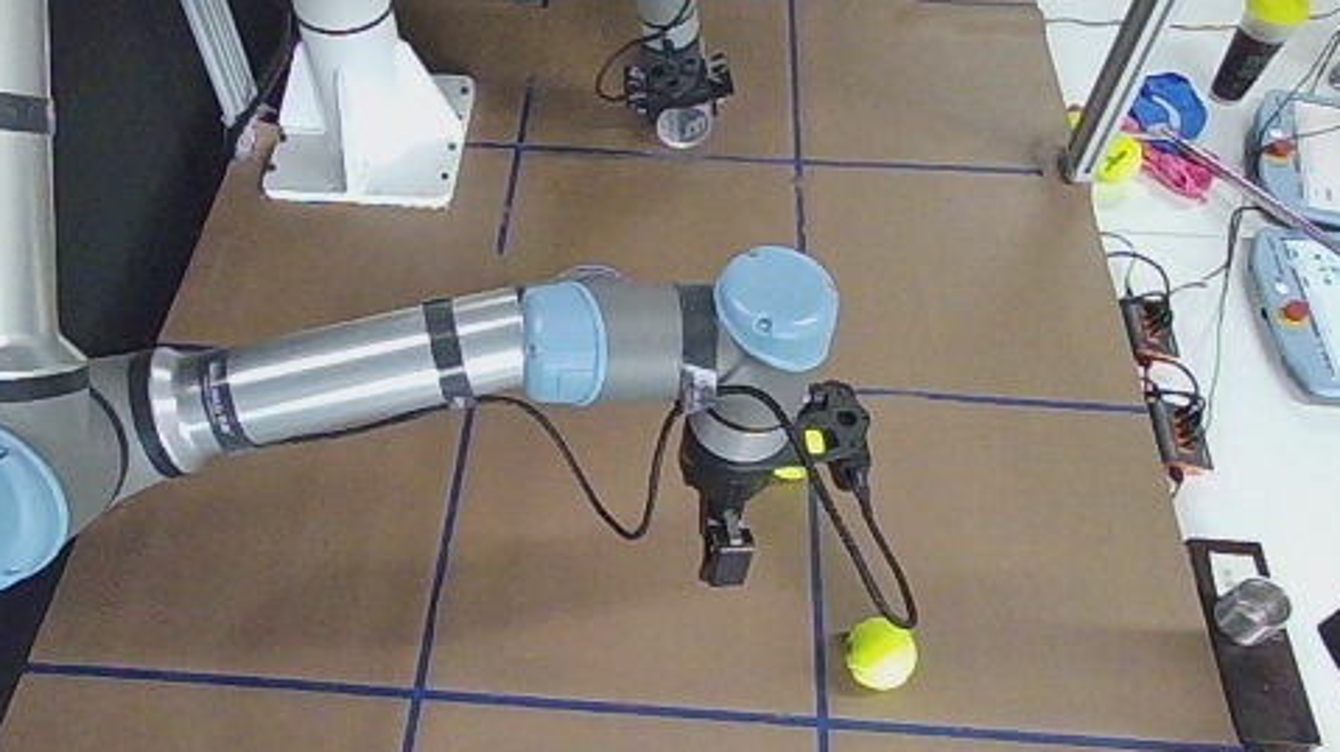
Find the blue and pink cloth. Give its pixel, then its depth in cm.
(1173, 102), 167.8 cm
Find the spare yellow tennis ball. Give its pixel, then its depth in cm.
(1120, 160), 155.2 cm
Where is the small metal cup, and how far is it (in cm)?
(1249, 613), 107.6 cm
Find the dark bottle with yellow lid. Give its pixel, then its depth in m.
(1271, 9), 1.559 m
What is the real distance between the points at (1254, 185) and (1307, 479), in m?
0.502
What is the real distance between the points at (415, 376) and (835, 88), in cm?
105.0
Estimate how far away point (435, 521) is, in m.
1.133
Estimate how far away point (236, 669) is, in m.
1.035
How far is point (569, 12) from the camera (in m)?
1.660
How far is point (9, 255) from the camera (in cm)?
57.9
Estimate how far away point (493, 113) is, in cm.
152.3
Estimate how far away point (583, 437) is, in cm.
119.2
